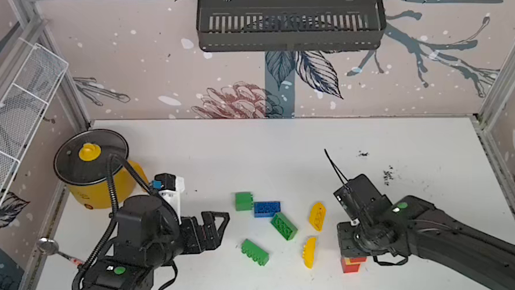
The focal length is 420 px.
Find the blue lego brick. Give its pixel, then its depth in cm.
(262, 209), 101.5 cm
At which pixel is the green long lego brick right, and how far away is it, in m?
(284, 227), 0.979 m
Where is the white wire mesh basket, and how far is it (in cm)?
(40, 76), 108.1 cm
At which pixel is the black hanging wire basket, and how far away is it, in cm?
(351, 18), 95.4 cm
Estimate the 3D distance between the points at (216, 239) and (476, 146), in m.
0.835
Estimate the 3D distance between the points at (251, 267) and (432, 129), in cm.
67.0
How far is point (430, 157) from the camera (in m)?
1.158
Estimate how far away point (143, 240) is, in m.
0.637
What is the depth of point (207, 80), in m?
1.172
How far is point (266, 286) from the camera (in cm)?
91.8
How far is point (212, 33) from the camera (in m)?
0.944
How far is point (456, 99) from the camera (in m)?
1.219
